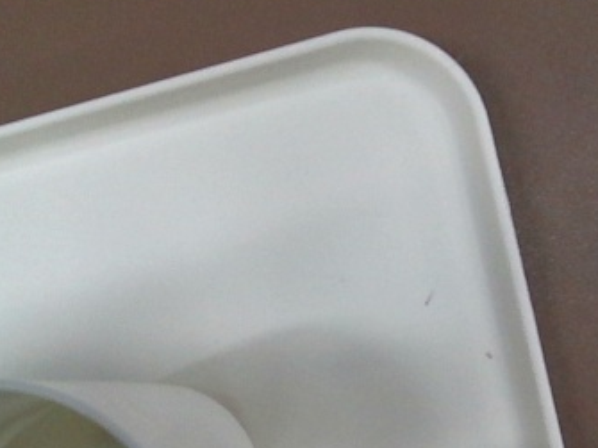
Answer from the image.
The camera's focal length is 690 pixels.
camera range to point [263, 40] ... 8 in.
point [395, 134] observed depth ... 8 in.
point [343, 199] z-depth ... 8 in.
camera depth of point [68, 320] ... 8 in.
